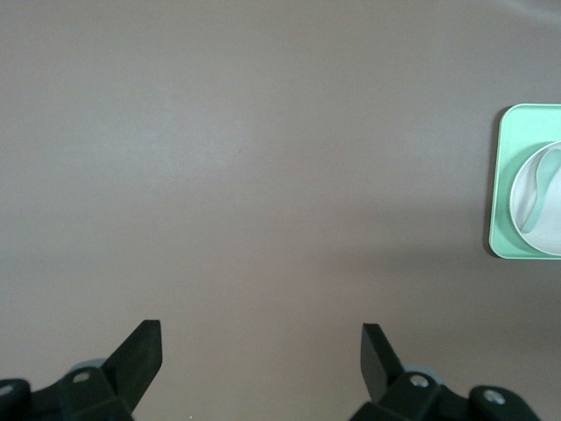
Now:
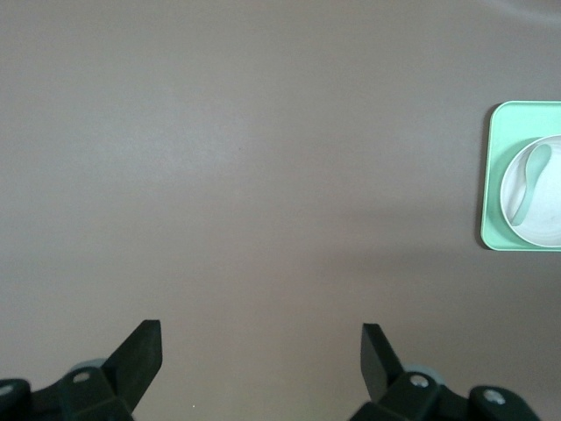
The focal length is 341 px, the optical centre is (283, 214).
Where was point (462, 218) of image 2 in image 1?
[469, 225]
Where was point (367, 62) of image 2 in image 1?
[373, 63]
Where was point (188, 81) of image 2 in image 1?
[187, 81]
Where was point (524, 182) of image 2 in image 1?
[535, 189]
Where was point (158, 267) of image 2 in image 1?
[154, 274]
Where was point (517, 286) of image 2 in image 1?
[526, 295]
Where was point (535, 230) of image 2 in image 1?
[545, 237]
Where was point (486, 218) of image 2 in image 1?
[494, 225]
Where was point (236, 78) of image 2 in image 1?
[236, 78]
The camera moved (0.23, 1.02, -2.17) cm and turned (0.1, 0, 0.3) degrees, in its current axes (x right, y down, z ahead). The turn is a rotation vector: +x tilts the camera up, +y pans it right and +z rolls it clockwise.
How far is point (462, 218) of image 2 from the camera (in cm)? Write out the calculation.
In image 1: (469, 225)
Lens distortion: small
With the camera's turn undone = (469, 225) rotated by (-0.1, 0, -0.3) degrees = (469, 225)
Shift in x = 469 - 462 = 7 px, too small to triangulate
Depth ≈ 62.3 cm
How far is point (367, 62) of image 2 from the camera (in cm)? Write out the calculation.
In image 1: (373, 63)
Lens distortion: small
With the camera's turn undone = (373, 63) rotated by (-0.1, 0, -0.3) degrees = (372, 63)
Shift in x = 372 - 367 = 5 px, too small to triangulate
Depth ≈ 59.3 cm
